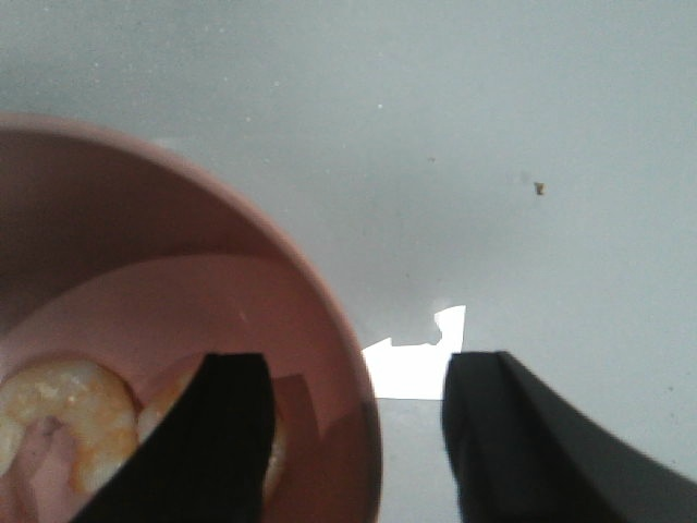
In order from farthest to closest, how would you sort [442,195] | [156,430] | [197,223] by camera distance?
[442,195] > [197,223] > [156,430]

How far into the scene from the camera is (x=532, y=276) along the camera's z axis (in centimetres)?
17.0

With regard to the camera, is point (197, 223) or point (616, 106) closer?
point (197, 223)

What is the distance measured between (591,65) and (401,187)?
6.7 centimetres

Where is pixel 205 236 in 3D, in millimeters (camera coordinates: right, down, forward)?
(-38, -3, 144)

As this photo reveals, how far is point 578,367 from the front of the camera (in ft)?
0.57

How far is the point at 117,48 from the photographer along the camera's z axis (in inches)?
5.88

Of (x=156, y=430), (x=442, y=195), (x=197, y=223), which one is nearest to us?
(x=156, y=430)

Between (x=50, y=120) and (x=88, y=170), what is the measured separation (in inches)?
1.83

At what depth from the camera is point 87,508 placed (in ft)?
0.22

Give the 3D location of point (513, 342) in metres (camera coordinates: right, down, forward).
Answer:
(0.054, 0.030, 0.172)

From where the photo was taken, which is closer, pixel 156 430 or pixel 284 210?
pixel 156 430

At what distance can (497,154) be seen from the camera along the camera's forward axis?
0.536 ft

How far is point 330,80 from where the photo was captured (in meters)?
0.15

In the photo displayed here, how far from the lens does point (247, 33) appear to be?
151 millimetres

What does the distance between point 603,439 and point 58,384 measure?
0.451ft

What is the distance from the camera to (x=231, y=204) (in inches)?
5.95

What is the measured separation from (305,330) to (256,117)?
62 mm

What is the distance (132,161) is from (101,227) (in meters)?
0.03

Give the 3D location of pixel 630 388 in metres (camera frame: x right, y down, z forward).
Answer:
(0.094, 0.046, 0.178)

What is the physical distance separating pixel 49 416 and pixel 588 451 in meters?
0.14

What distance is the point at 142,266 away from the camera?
5.94 inches
